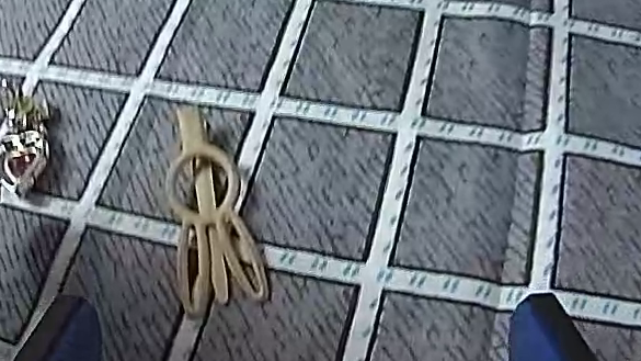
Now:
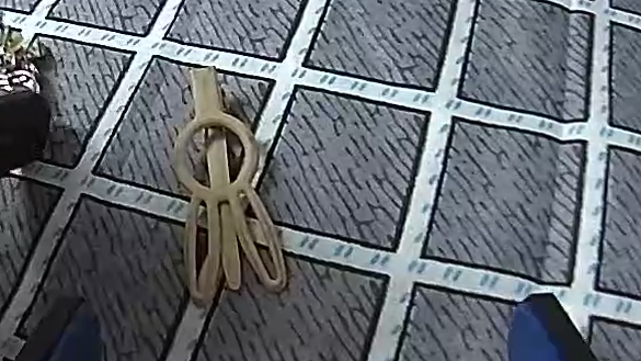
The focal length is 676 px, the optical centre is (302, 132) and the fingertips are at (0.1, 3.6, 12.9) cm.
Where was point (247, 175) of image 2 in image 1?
[231, 200]
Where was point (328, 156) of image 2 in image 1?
[303, 178]
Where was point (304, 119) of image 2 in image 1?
[281, 145]
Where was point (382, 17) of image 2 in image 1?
[352, 45]
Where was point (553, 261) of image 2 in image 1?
[512, 264]
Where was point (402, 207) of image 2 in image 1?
[371, 221]
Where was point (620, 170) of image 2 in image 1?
[576, 175]
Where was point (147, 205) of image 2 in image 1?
[144, 232]
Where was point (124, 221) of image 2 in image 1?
[124, 246]
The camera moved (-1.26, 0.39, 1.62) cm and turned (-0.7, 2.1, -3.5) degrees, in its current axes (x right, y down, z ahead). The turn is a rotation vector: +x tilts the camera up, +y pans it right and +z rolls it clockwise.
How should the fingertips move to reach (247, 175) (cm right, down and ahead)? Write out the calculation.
Same point in image 1: (231, 200)
Lens distortion: small
With the camera's turn undone = (231, 200) rotated by (0.7, -2.1, 3.5) degrees = (202, 187)
Shift in x = 202 - 247 = -45 px
Pixels from centre = 202 - 302 = -100 px
Depth = (focal length × move right - pixels from centre × move ahead) / shift = (676 × (-1.26) - (-100) × 1.62) / (-45) = (-851.76 - (-162)) / (-45) = -689.76 / (-45) = 15.3 cm
Right of the camera = (x - centre x) × depth / focal length = (247 - 302) × 15.3 / 676 = -1.2 cm
Down from the camera = (y - centre y) × depth / focal length = (175 - 132) × 15.3 / 676 = 1.0 cm
From the fingertips = (right, down, depth) - fingertips = (-1.2, 1.0, 15.3) - (0.1, 3.6, 12.9) = (-1.3, -2.6, 2.4) cm
Would the fingertips close on that exact spot? no
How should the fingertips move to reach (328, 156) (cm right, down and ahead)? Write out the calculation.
Same point in image 1: (303, 178)
Lens distortion: small
With the camera's turn undone = (303, 178) rotated by (0.7, -2.1, 3.5) degrees = (276, 169)
Shift in x = 276 - 328 = -52 px
Pixels from centre = 276 - 302 = -26 px
Depth = (focal length × move right - pixels from centre × move ahead) / shift = (676 × (-1.26) - (-26) × 1.62) / (-52) = (-851.76 - (-42.12)) / (-52) = -809.64 / (-52) = 15.6 cm
Right of the camera = (x - centre x) × depth / focal length = (328 - 302) × 15.6 / 676 = 0.6 cm
Down from the camera = (y - centre y) × depth / focal length = (156 - 132) × 15.6 / 676 = 0.6 cm
From the fingertips = (right, down, depth) - fingertips = (0.6, 0.6, 15.6) - (0.1, 3.6, 12.9) = (0.5, -3.0, 2.7) cm
Would the fingertips close on that exact spot? no
